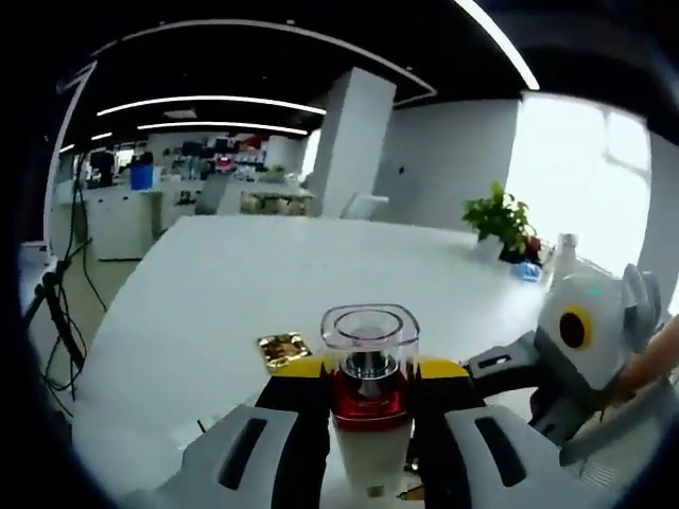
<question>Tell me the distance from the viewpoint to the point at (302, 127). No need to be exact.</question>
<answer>4.7 m from the camera.</answer>
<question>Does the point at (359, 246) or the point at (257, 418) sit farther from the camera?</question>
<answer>I think the point at (359, 246).</answer>
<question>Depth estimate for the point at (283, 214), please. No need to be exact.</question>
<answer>It's 3.7 m away.</answer>
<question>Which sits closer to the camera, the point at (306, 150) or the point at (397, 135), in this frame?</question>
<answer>Should be the point at (397, 135).</answer>
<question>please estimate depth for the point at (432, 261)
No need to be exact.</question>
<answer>I'd estimate 0.8 m.</answer>
